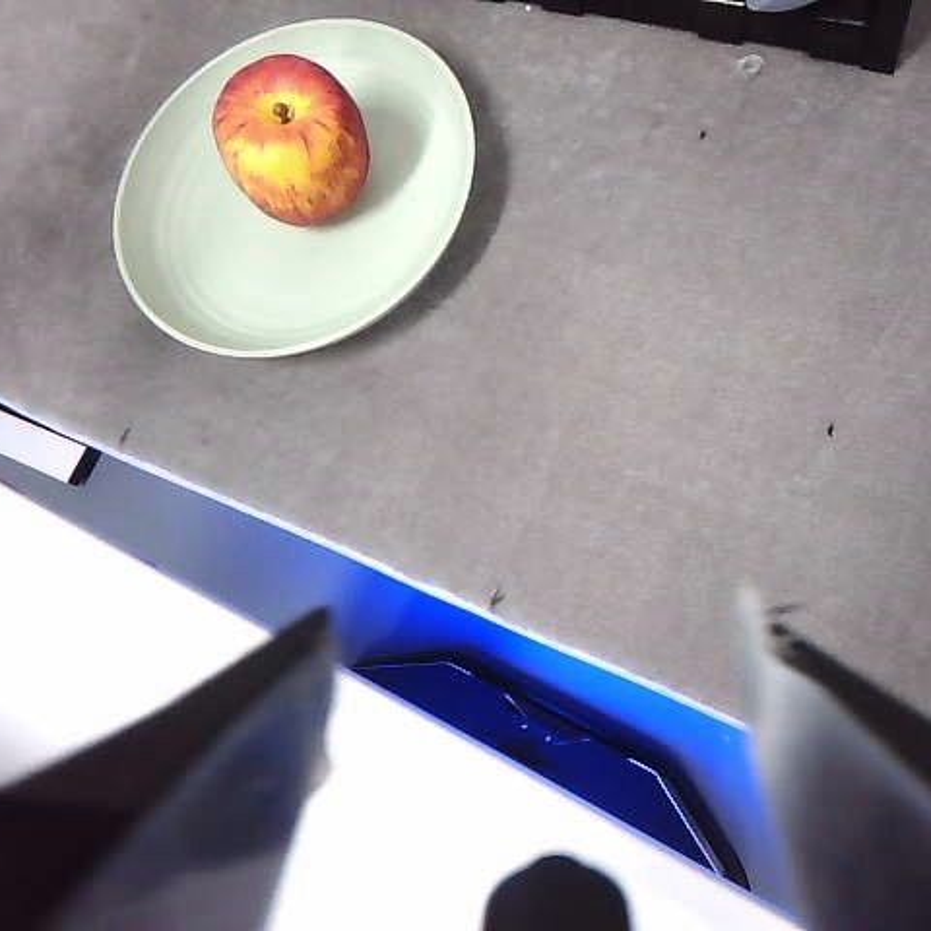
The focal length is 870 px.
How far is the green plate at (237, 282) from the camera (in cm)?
44.3
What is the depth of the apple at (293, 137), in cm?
41.1
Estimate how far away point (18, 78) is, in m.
0.55
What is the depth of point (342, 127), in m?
0.41
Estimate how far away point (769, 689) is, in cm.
11.5
